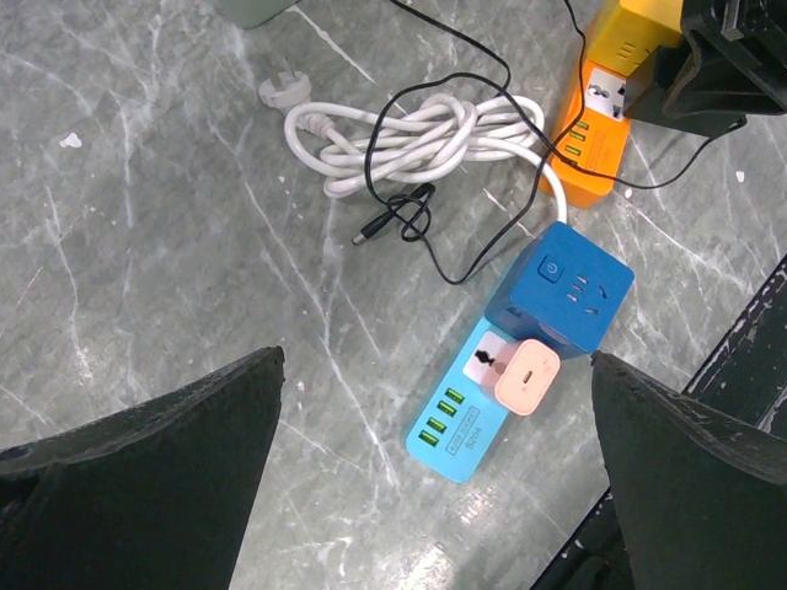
Operator: If the blue plug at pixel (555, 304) were knocked straight sideways toward the farther of the photo's left and right edges, which edge would it head for, left or right?
Robot: left
Operator: In the camera view, which side of the blue plug, left or right, faces toward the gripper?
Robot: left
Operator: Which of the teal power strip or the blue plug survives longer if the picture is cropped downward from its top?
Robot: the teal power strip
Operator: Scanning the photo from top to bottom, do you reach the blue plug after the teal power strip?
Robot: no
